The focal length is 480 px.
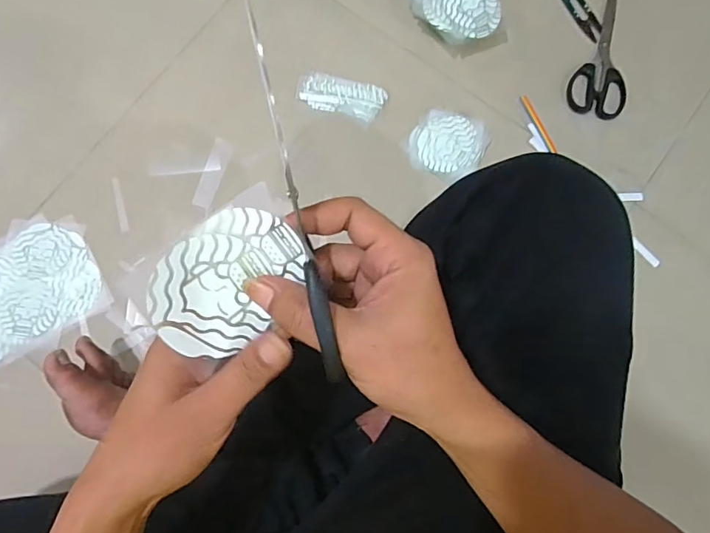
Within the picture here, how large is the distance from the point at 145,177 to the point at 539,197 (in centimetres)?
49.4

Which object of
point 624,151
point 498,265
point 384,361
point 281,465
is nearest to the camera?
point 384,361

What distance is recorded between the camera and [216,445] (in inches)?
10.46

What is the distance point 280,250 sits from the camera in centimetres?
27.5

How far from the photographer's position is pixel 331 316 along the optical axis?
257 millimetres

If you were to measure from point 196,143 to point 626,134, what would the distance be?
1.814 feet

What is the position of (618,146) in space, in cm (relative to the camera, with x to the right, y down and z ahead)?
(34.0, -15.4, 61.2)

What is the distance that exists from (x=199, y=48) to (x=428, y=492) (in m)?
0.585

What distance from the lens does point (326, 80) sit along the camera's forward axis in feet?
2.078

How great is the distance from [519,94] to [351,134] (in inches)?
9.20

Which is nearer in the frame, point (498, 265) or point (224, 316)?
point (224, 316)

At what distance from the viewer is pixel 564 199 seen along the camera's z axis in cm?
33.0

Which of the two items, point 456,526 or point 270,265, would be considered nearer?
point 270,265

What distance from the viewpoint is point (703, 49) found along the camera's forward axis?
64.8 cm

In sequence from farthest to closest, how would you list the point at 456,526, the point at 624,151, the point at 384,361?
1. the point at 624,151
2. the point at 456,526
3. the point at 384,361

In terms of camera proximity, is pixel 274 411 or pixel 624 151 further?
pixel 624 151

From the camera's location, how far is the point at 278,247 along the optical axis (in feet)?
0.896

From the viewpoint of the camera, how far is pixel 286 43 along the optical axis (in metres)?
0.648

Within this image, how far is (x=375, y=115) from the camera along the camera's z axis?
0.632 metres

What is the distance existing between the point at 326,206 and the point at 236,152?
384mm

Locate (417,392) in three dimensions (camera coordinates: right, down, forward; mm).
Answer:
(34, 67, 260)

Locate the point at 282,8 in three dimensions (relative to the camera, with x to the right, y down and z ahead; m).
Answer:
(-0.097, -0.346, 0.641)

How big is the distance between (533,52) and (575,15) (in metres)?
0.082
